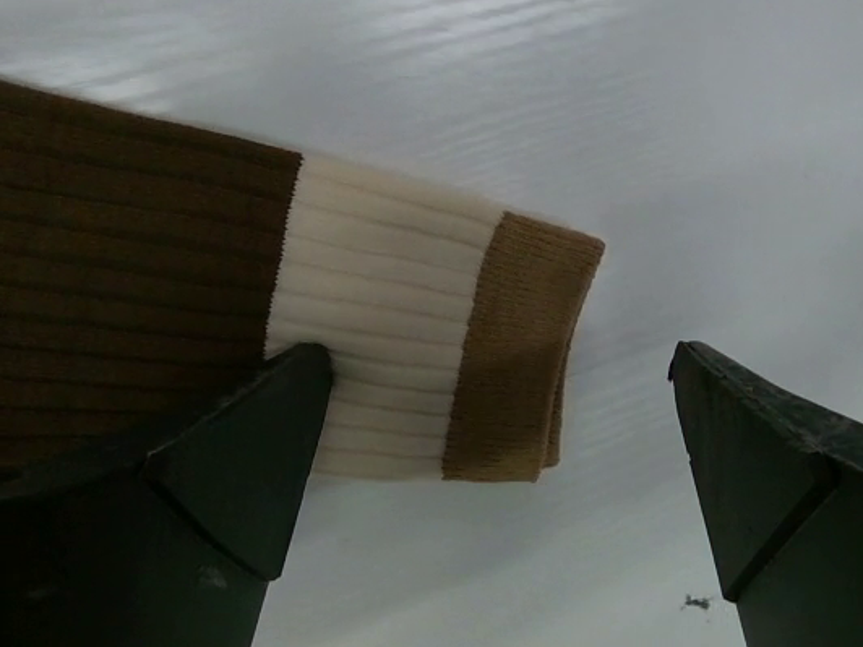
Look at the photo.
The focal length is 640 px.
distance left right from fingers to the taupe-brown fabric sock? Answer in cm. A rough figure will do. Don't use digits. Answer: Left by seven centimetres
